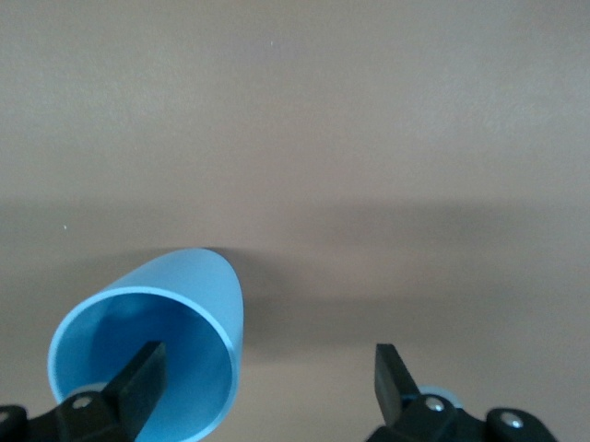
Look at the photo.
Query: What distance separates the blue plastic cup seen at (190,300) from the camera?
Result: 5.6 inches, roughly.
